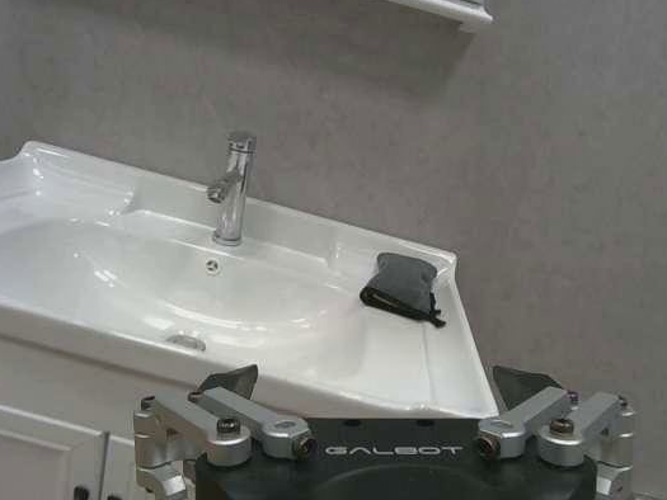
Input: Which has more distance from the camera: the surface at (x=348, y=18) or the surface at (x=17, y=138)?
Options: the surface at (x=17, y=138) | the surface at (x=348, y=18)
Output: the surface at (x=17, y=138)
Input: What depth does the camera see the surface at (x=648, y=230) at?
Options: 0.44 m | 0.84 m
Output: 0.84 m
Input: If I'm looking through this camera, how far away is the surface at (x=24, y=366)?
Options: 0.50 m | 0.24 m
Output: 0.50 m
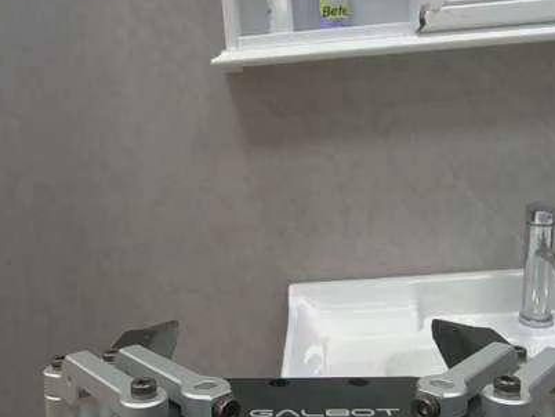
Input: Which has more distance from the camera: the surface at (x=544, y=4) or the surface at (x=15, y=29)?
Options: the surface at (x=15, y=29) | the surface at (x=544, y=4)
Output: the surface at (x=15, y=29)
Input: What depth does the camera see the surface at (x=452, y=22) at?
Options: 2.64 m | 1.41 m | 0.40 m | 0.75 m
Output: 0.75 m
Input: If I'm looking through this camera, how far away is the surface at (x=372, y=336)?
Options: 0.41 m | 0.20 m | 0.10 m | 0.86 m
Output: 0.86 m
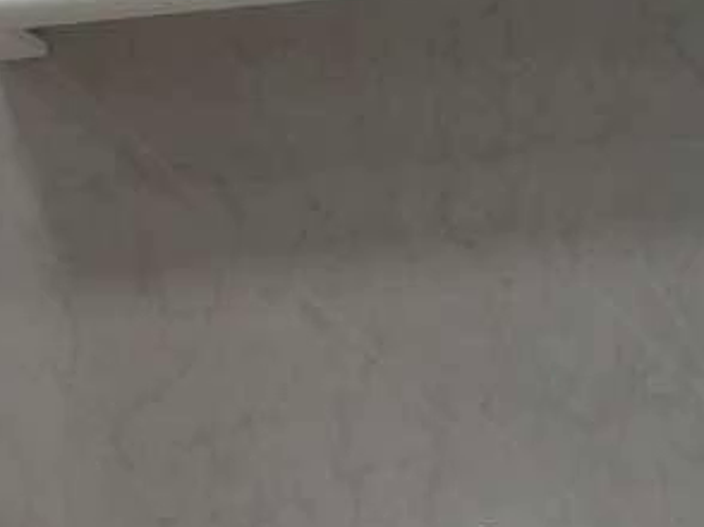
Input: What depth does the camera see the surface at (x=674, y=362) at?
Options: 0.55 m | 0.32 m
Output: 0.55 m
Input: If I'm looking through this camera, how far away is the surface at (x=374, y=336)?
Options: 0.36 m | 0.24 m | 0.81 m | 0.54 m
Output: 0.54 m
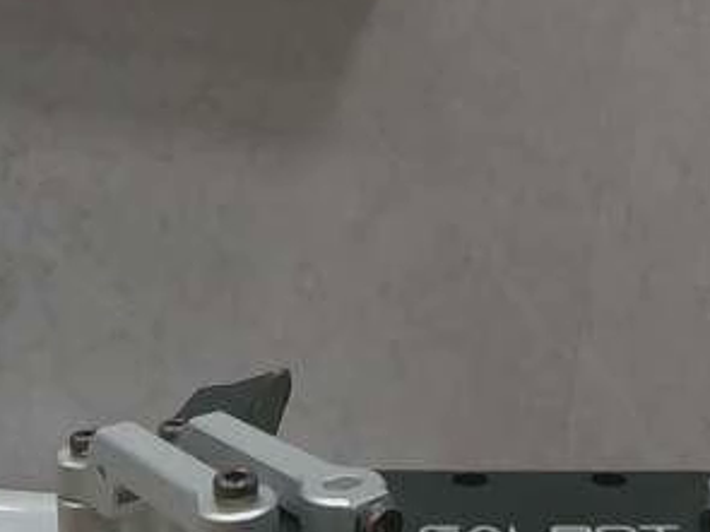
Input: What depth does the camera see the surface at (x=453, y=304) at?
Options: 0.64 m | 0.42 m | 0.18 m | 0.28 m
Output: 0.64 m
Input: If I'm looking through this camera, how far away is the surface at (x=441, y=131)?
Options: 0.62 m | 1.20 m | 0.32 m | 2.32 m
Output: 0.62 m
